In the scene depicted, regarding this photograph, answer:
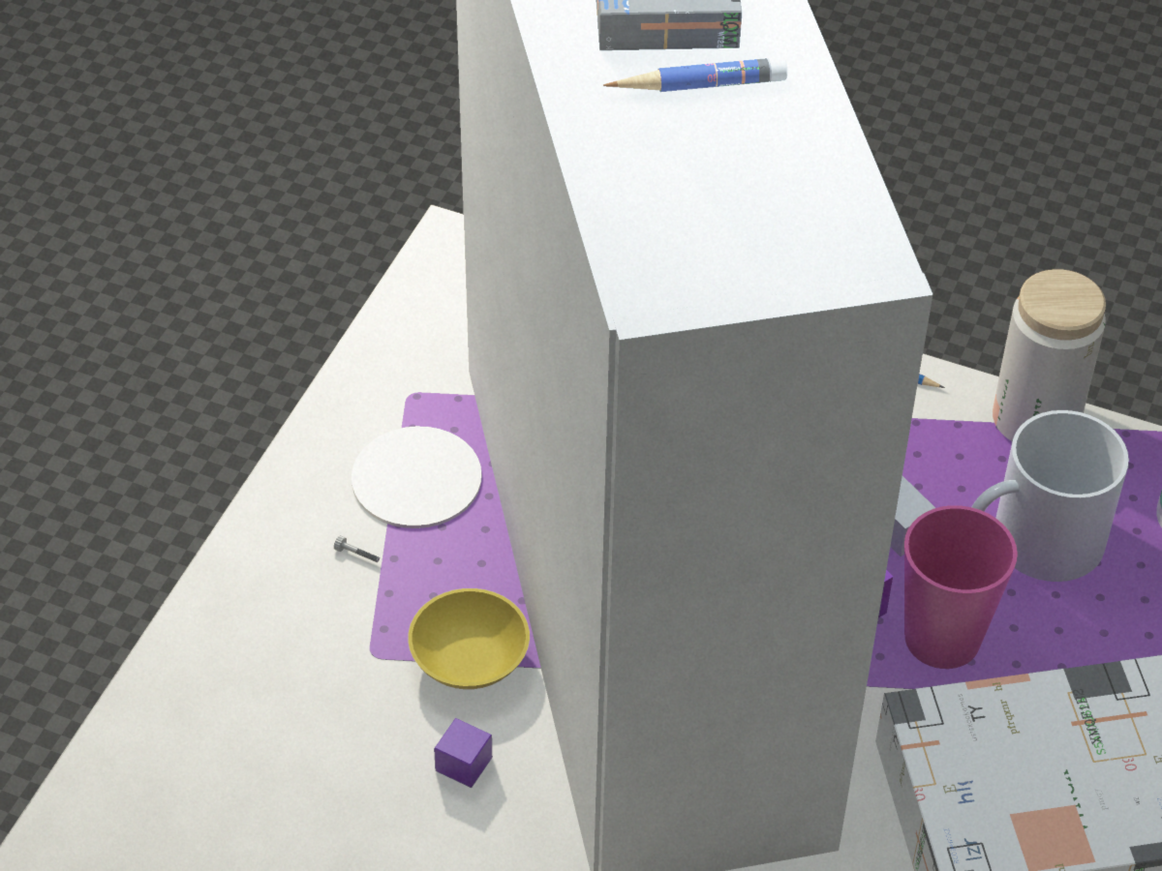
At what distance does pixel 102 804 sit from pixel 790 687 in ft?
1.705

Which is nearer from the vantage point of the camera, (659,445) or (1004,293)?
(659,445)

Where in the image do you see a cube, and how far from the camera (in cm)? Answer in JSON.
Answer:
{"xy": [463, 753], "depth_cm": 175.1}

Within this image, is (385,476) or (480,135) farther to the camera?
(385,476)

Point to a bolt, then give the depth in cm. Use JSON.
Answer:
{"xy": [343, 545], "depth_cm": 190.4}

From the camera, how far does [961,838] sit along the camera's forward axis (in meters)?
1.672

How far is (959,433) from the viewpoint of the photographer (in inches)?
78.63

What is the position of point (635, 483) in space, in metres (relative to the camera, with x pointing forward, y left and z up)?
(1.385, -0.031, -0.027)

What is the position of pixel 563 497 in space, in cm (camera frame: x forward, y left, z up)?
(157.6, 1.1, -4.0)

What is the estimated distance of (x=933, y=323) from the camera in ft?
9.700

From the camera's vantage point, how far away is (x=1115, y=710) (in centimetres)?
174.3

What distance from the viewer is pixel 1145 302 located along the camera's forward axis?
298.5 centimetres

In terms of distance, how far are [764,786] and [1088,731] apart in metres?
0.248

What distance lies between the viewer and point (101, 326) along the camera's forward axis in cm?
293.7

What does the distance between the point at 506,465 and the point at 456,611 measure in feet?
0.380

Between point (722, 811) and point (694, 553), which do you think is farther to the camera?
point (722, 811)

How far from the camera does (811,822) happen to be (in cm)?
170.0

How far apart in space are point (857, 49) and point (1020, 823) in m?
1.791

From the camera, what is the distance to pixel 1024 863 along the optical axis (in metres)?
1.659
